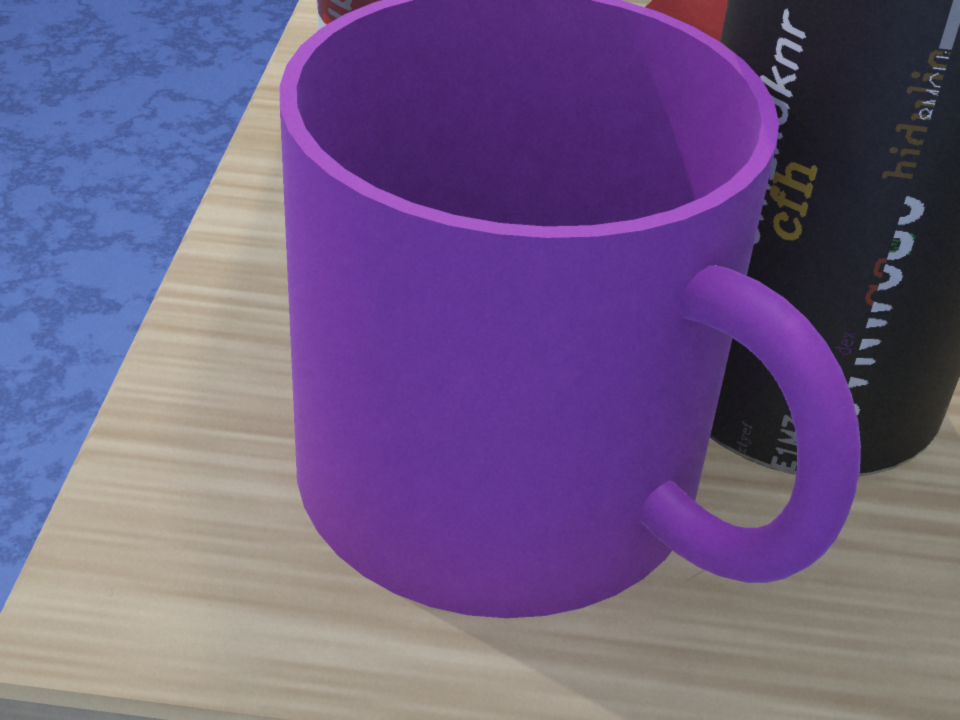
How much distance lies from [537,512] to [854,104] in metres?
0.09

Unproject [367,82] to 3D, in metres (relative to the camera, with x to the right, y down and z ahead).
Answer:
(-0.022, -0.055, 0.269)

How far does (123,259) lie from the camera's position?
1.84 metres

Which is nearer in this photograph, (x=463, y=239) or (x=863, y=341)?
(x=463, y=239)

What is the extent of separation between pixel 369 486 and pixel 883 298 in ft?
0.35

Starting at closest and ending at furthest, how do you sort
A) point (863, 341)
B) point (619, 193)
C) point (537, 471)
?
point (537, 471) → point (863, 341) → point (619, 193)

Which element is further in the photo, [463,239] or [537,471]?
[537,471]

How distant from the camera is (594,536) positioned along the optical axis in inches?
10.05

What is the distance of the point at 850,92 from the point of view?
0.782 ft

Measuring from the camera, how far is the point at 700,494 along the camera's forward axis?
295mm

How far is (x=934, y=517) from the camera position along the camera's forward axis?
0.962 ft

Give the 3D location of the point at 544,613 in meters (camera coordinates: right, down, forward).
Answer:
(0.013, 0.050, 0.266)

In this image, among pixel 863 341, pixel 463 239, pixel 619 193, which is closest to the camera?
pixel 463 239

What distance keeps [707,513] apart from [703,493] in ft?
0.14

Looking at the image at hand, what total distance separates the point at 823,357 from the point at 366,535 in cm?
9.8

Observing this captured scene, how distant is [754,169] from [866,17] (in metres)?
0.03

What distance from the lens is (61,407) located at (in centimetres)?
161.1

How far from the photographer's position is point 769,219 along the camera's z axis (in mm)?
262

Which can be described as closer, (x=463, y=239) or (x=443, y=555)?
(x=463, y=239)

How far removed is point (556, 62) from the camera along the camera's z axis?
281 millimetres

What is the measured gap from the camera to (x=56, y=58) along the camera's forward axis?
88.50 inches

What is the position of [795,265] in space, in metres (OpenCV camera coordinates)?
(0.061, -0.018, 0.264)

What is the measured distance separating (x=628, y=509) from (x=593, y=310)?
5.3cm
